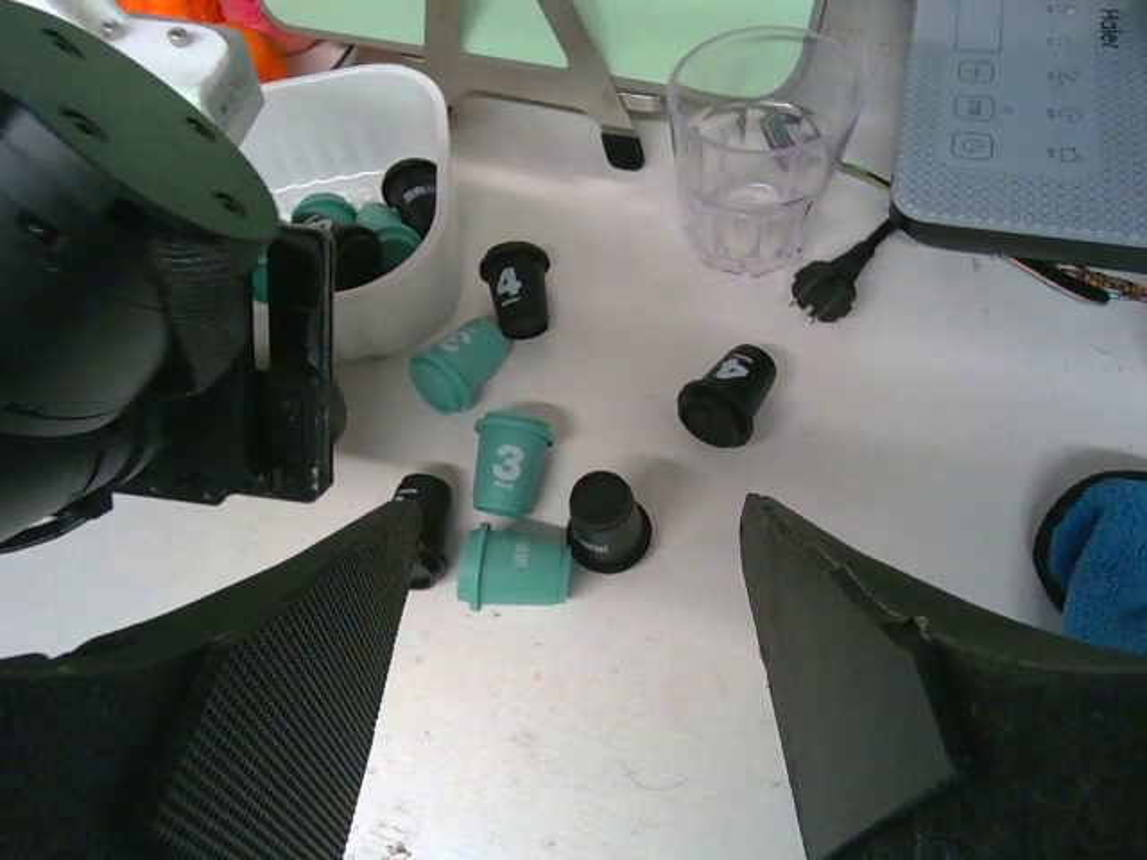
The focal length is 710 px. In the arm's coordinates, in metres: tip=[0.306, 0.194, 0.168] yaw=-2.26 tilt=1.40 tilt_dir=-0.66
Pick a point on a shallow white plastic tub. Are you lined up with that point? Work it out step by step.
Shallow white plastic tub: pixel (328, 133)
Spot straight below the gripper: (624, 671)
Error right in the image ≈ -0.154 m
Error up in the image ≈ 0.291 m
Image right, in the arm's axes = (cos(yaw), sin(yaw)) = (cos(-2.26), sin(-2.26)) = (-0.636, -0.772)
Image up, in the arm's axes = (-sin(yaw), cos(yaw)) = (0.772, -0.636)
Move = error right · image right + error up · image up = -0.154 · (-0.636, -0.772) + 0.291 · (0.772, -0.636) = (0.323, -0.066) m
New position = tip + move = (0.306, 0.194) + (0.323, -0.066) = (0.629, 0.128) m
Length of the move = √(0.323² + (-0.066)²) = 0.330 m
Lined up (within 0.02 m)? 0.330 ≥ 0.02, so no
